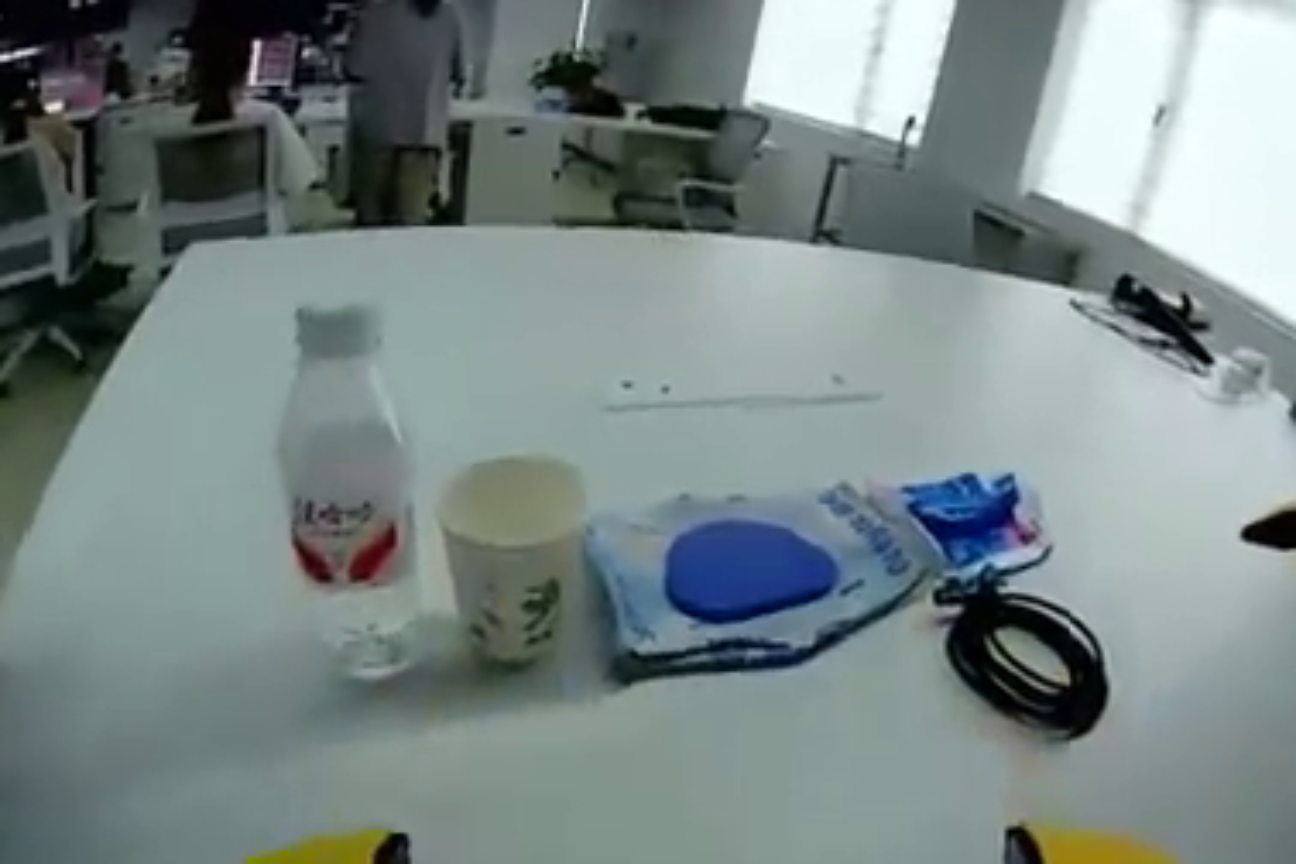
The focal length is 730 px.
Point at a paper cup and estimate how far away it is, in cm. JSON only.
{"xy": [516, 512], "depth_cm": 31.0}
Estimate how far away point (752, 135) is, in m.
2.957
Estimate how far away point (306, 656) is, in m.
0.309
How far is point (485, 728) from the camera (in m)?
0.302
